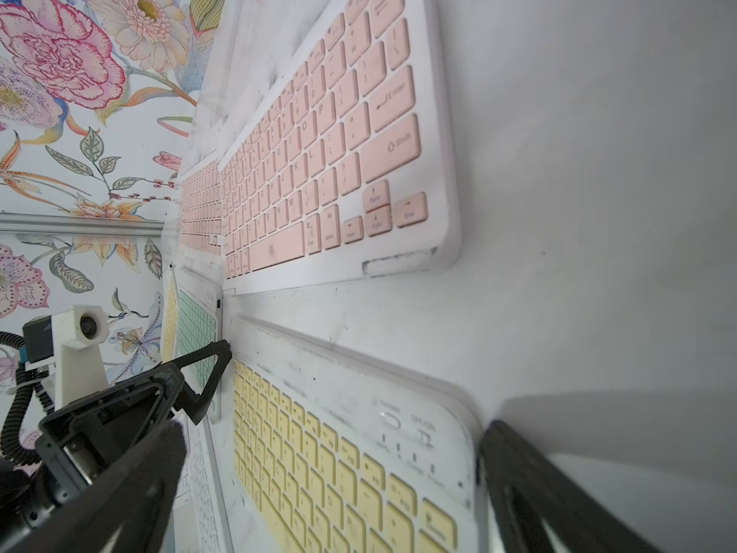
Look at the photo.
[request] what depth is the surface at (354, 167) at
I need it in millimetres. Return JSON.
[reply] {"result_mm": 131}
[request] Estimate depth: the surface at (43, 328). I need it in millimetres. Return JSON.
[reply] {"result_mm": 206}
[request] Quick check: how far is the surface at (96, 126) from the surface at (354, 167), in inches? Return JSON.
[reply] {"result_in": 22.7}
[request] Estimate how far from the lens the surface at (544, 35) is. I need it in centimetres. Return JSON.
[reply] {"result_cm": 8.8}
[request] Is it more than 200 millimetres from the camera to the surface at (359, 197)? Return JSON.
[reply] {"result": false}
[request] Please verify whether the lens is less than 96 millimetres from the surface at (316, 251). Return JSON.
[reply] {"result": false}
